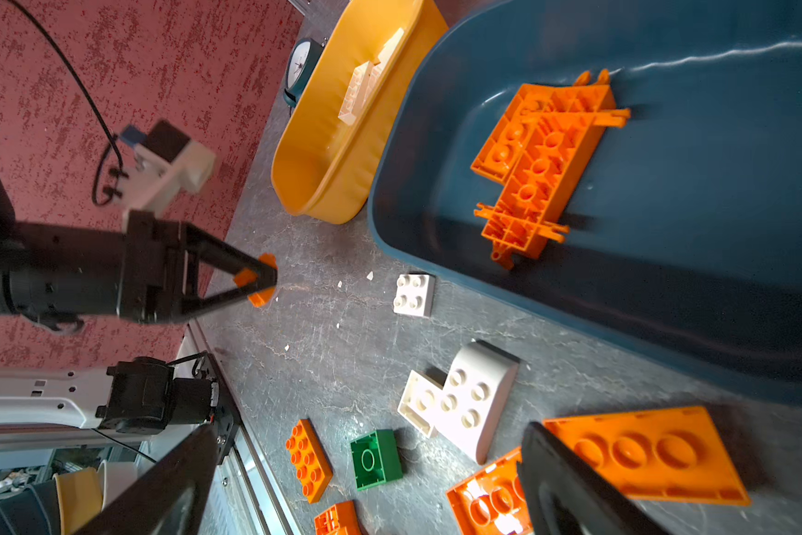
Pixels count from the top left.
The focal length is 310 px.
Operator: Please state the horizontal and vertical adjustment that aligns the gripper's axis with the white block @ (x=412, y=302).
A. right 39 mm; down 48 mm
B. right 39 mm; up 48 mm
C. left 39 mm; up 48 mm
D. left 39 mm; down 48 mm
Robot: A
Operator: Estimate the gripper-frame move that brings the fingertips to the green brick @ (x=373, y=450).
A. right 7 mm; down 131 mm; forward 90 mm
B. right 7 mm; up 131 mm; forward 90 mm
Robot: A
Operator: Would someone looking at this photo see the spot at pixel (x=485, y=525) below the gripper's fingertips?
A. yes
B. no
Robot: A
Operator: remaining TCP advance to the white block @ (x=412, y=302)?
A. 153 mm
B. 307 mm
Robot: A
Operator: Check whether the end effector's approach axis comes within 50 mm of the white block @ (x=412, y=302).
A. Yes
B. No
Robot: B
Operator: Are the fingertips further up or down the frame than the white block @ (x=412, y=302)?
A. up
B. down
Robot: B
